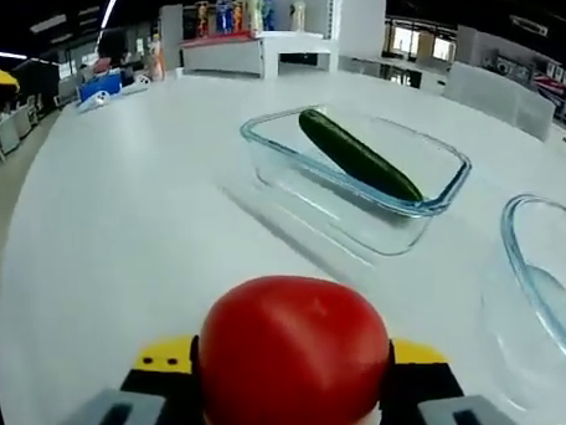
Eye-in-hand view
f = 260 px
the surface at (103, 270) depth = 17.0 cm.
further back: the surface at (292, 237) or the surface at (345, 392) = The surface at (292, 237).
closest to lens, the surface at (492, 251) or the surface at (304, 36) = The surface at (492, 251).
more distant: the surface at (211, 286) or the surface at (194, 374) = The surface at (211, 286).
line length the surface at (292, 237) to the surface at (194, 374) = 14.1 cm.
